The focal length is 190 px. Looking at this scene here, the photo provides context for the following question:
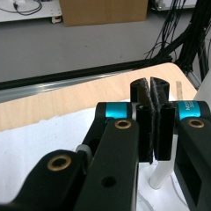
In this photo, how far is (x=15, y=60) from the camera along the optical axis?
4.766 ft

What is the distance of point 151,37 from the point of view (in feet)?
5.153

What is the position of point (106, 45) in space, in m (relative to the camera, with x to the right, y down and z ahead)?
(0.009, -0.476, 1.522)

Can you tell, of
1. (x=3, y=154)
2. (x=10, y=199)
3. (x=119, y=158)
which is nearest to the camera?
(x=119, y=158)

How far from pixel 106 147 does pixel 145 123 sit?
0.102 ft

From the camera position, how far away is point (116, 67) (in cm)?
136.5

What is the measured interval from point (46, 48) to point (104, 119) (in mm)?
1553

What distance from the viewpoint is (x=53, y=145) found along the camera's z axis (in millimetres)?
340

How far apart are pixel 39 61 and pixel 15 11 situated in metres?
0.582

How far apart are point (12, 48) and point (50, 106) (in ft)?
4.352

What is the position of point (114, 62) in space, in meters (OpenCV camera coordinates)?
(0.072, -0.312, 1.402)

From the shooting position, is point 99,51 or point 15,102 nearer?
point 15,102

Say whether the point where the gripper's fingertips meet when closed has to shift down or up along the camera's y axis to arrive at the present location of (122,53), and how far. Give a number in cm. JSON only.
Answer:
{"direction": "up", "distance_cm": 40.8}

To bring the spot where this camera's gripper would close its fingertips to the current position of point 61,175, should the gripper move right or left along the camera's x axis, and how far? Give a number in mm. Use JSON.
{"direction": "left", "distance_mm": 37}

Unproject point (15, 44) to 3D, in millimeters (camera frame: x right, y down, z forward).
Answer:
(-676, -466, 1559)

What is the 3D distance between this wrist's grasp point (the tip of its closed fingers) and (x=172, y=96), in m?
0.319

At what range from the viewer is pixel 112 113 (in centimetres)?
9.3

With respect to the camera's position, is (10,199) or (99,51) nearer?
(10,199)

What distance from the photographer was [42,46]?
1536 millimetres

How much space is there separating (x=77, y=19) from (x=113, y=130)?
5.686ft

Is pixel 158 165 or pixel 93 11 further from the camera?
pixel 93 11

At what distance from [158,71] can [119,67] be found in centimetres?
92.6

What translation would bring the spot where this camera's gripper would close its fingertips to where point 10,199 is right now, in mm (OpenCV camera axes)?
(-159, 128, 184)

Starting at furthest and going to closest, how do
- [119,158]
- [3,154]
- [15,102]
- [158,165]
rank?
[15,102] > [3,154] > [158,165] > [119,158]

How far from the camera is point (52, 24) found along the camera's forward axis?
1.707 metres

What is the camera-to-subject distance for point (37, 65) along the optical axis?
141.3 cm

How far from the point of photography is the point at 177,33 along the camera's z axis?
5.188 ft
